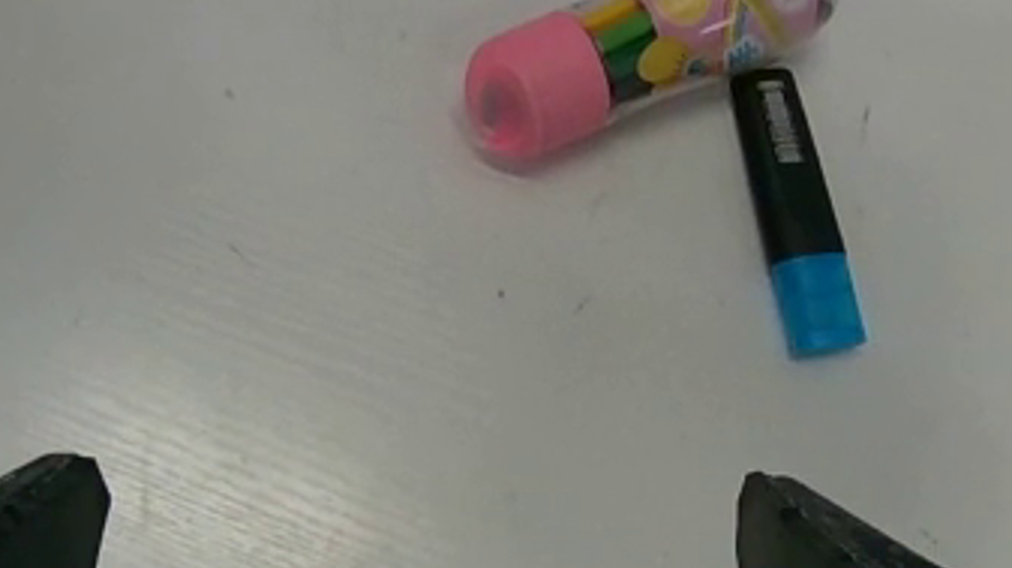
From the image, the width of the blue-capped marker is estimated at 2.6 centimetres.
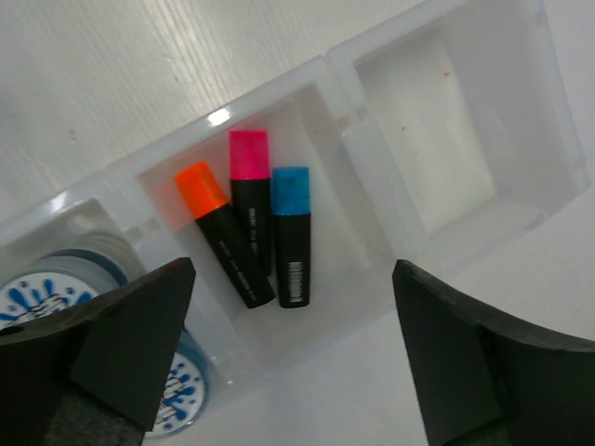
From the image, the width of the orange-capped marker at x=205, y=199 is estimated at 2.3 centimetres.
